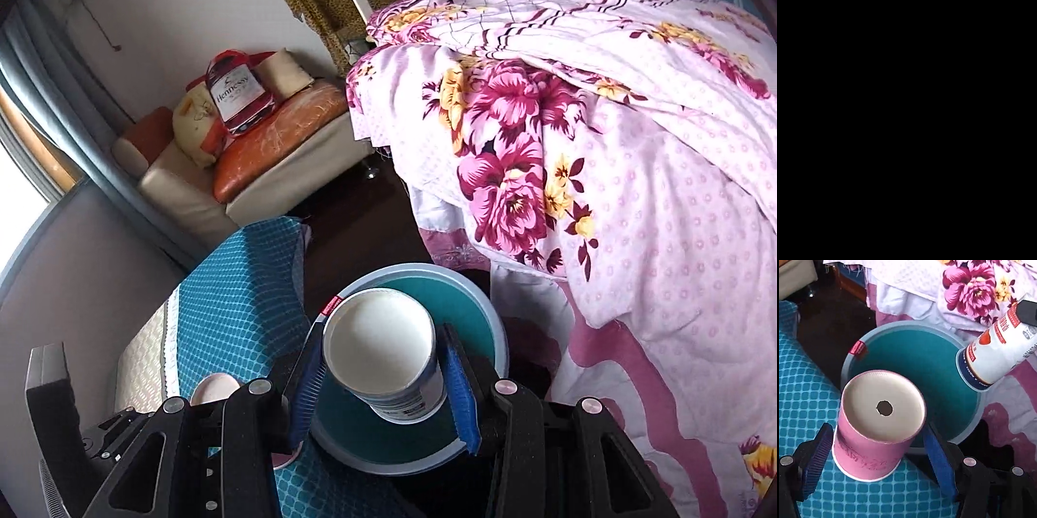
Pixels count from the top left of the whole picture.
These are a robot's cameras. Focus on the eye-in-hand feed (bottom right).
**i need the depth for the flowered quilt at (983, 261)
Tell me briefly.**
The depth of the flowered quilt at (983, 261) is 24.6 cm.

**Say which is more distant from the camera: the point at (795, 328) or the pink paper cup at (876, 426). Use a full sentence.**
For the point at (795, 328) versus the pink paper cup at (876, 426), the deeper object is the point at (795, 328).

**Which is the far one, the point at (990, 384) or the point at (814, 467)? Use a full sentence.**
Of the point at (990, 384) and the point at (814, 467), the one with the larger depth is the point at (990, 384).

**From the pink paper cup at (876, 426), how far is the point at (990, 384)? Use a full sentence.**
The actual distance between the pink paper cup at (876, 426) and the point at (990, 384) is close to 14.3 cm.

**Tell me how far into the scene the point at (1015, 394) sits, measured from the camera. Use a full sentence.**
The distance from the camera to the point at (1015, 394) is 38.3 cm.

